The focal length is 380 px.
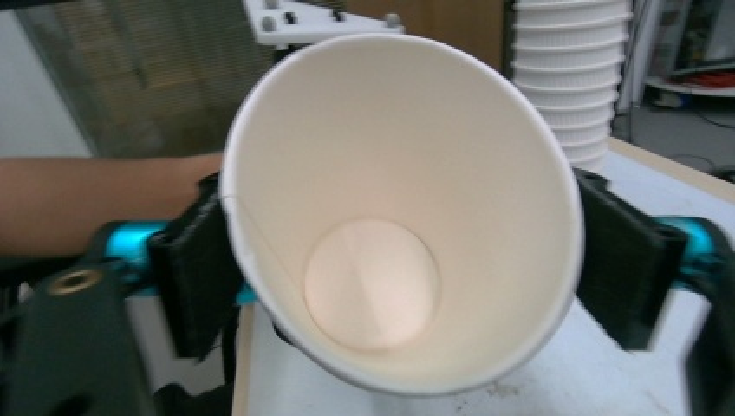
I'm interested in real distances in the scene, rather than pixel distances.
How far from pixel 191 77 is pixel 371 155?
246.2 cm

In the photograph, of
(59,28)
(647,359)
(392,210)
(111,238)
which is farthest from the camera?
(59,28)

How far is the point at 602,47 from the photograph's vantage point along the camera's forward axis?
26.3 cm

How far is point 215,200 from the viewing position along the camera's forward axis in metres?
0.09

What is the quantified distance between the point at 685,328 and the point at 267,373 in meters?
0.32

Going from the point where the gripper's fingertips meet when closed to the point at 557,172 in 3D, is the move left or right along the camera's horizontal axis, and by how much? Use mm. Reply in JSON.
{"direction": "right", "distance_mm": 40}

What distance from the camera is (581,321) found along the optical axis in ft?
0.96

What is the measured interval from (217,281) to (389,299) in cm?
6.9

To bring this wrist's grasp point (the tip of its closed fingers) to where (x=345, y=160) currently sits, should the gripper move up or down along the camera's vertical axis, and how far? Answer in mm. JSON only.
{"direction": "up", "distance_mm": 25}

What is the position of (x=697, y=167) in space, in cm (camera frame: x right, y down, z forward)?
(151.5, -19.1, 170.6)

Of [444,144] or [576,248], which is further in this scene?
[444,144]

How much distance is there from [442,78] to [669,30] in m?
3.11

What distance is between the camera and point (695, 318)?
281mm

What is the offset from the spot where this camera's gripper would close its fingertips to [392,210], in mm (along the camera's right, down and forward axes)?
(1, -8, 39)

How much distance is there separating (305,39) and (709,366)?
0.16 meters

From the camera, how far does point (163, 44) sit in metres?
2.05

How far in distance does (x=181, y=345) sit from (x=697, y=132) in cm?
269.1

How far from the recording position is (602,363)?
26.1 centimetres

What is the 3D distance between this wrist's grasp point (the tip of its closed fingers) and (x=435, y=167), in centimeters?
3.4

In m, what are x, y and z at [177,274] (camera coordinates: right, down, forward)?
(-0.036, 0.013, 0.072)

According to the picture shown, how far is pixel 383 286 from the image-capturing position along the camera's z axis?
0.14 metres

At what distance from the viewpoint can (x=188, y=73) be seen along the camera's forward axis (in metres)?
2.21

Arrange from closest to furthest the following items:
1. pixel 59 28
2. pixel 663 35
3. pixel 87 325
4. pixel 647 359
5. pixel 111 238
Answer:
pixel 87 325 → pixel 111 238 → pixel 647 359 → pixel 59 28 → pixel 663 35

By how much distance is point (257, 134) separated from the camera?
0.304 ft

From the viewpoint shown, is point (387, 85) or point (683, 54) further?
point (683, 54)

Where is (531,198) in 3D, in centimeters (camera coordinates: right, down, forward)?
(4.5, -0.3, 10.3)

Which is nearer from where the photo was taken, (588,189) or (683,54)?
(588,189)
